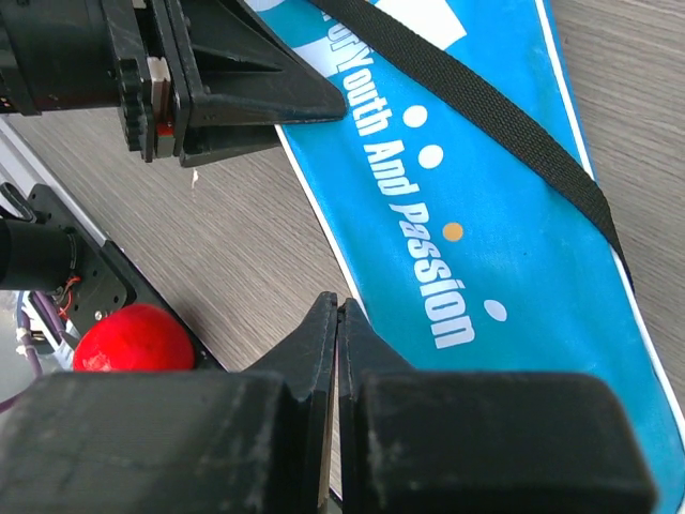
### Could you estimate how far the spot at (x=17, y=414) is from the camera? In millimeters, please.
Roughly 32 millimeters

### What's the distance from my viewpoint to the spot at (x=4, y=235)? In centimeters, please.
Roughly 34.1 centimeters

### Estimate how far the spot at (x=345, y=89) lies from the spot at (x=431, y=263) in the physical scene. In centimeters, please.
Roughly 10.3 centimeters

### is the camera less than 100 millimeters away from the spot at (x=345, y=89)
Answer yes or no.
No

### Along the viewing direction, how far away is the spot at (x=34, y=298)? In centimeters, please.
Roughly 43.4 centimeters

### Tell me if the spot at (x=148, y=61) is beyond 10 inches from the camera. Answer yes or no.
No

